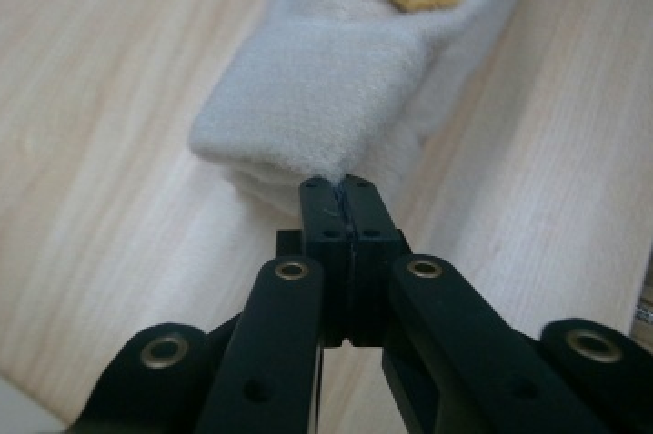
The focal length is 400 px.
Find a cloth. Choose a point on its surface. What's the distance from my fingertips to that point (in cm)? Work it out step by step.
Where the fingertips would meet: at (325, 199), depth ≈ 10.8 cm
Cloth: at (330, 102), depth ≈ 13.4 cm
Ahead = object depth − fingertip depth = 13.4 − 10.8 = 2.6 cm
Right of the fingertips ≈ 0.3 cm
Down from the fingertips ≈ -3.4 cm
Straight-line distance = √(ahead² + right² + down²) = √(2.6² + 0.3² + (-3.4)²) = 4.3 cm
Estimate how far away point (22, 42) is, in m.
0.226
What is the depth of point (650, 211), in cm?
15.9
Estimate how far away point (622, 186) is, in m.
0.164
